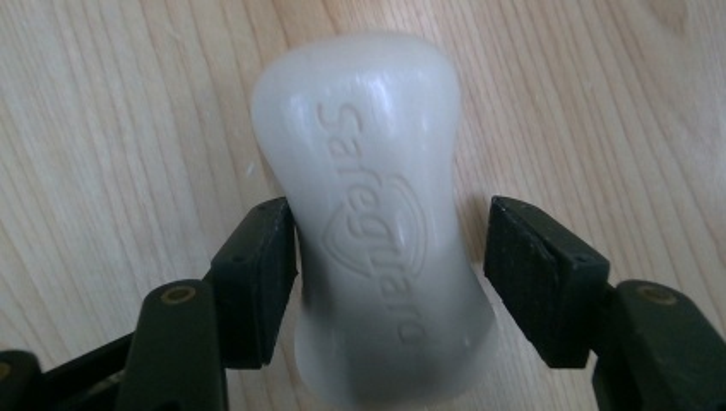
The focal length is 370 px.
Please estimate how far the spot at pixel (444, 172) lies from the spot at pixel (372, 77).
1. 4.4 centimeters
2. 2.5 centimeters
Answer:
2.
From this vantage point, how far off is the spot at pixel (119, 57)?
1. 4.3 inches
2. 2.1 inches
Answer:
1.
